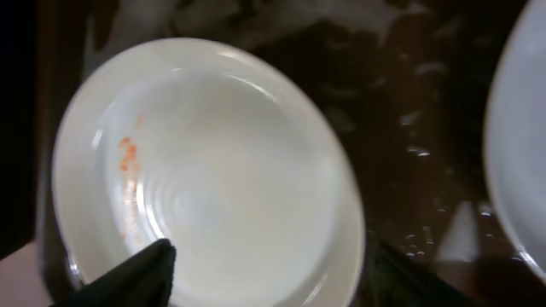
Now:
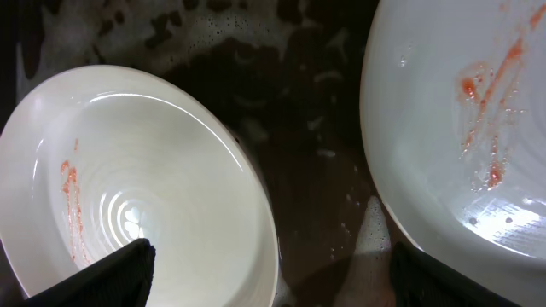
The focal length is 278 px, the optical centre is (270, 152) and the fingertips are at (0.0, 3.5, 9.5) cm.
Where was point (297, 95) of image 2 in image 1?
[393, 86]
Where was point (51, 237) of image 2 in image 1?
[103, 213]
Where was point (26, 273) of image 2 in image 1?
[78, 246]
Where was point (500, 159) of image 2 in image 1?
out of view
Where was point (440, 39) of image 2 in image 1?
out of view
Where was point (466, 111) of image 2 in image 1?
out of view
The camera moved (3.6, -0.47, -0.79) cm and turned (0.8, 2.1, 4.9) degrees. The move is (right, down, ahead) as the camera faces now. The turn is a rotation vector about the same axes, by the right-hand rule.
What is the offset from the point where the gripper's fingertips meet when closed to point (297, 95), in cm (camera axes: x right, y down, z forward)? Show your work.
Same point in image 1: (393, 86)
Lens distortion: small
Without the rotation = (393, 86) rotated by (-0.8, -2.1, -4.9) degrees = (375, 81)
Disparity in x = 375 - 297 = 78 px
Pixels from centre = 375 - 270 = 105 px
Depth = (focal length · move right - pixels from centre · move ahead) / disparity = (278 · 3.6 - 105 · (-0.79)) / 78 = (1000.8 - (-82.95)) / 78 = 1083.75 / 78 = 13.9 cm
Right of the camera = (x - centre x) · depth / focal length = (297 - 270) · 13.9 / 278 = 1.4 cm
Down from the camera = (y - centre y) · depth / focal length = (95 - 152) · 13.9 / 278 = -2.9 cm
Offset = (right, down, depth) - fingertips = (1.4, -2.9, 13.9) - (0.0, 3.5, 9.5) = (1.4, -6.4, 4.4) cm
Between the fingers? no
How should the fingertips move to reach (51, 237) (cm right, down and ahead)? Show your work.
Same point in image 1: (103, 213)
Lens distortion: small
Without the rotation = (103, 213) rotated by (-0.8, -2.1, -4.9) degrees = (94, 233)
Disparity in x = 94 - 51 = 43 px
Pixels from centre = 94 - 270 = -176 px
Depth = (focal length · move right - pixels from centre · move ahead) / disparity = (278 · 3.6 - (-176) · (-0.79)) / 43 = (1000.8 - 139.04) / 43 = 861.76 / 43 = 20.0 cm
Right of the camera ≈ -16.0 cm
Down from the camera ≈ 6.2 cm
Offset = (right, down, depth) - fingertips = (-16.0, 6.2, 20.0) - (0.0, 3.5, 9.5) = (-16.0, 2.7, 10.5) cm
Between the fingers? no
